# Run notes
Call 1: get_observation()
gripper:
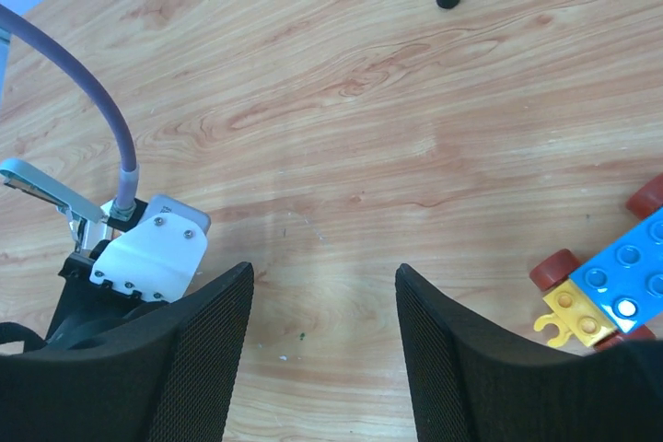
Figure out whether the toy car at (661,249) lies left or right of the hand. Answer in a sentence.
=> I'm going with right.
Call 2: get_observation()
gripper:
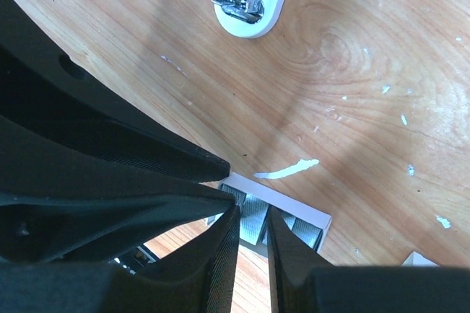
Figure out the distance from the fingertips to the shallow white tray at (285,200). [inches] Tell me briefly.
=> Estimated at 0.7 inches.
